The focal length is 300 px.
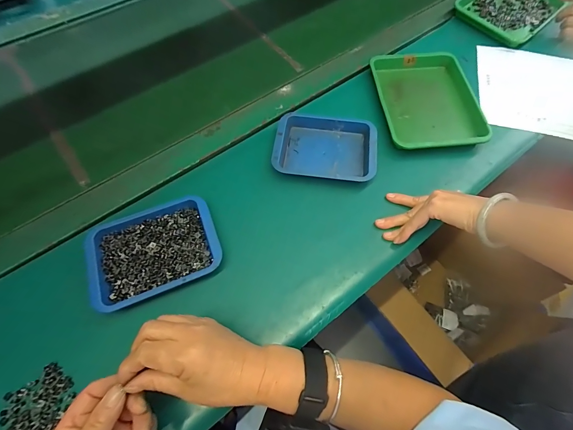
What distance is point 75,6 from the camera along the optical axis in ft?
2.180

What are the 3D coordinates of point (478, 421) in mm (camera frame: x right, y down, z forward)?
(171, 182, 256)

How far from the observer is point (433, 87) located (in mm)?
528

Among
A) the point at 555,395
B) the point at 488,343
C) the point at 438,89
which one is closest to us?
the point at 555,395

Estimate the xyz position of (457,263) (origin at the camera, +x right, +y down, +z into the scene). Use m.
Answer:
(0.654, 0.184, 1.094)

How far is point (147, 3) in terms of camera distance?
67.7 cm

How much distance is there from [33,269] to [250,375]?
0.347 meters

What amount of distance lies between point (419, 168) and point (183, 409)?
1.513 ft

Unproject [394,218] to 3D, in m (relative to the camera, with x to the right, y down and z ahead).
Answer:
(0.154, 0.005, 0.412)

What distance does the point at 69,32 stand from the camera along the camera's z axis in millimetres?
619

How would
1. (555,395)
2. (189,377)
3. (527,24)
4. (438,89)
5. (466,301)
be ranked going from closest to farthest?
1. (189,377)
2. (555,395)
3. (438,89)
4. (527,24)
5. (466,301)

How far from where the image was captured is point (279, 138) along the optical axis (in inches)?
18.44

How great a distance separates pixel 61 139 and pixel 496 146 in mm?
714

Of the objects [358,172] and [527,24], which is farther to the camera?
[527,24]

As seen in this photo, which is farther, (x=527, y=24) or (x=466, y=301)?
(x=466, y=301)

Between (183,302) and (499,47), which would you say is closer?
(183,302)

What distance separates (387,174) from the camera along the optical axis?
0.464 meters

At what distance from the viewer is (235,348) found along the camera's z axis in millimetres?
286

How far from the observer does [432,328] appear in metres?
0.857

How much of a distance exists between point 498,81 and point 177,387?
0.696 m

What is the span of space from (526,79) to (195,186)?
2.082 ft

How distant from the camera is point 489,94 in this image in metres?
0.530

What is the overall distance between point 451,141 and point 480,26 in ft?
1.093
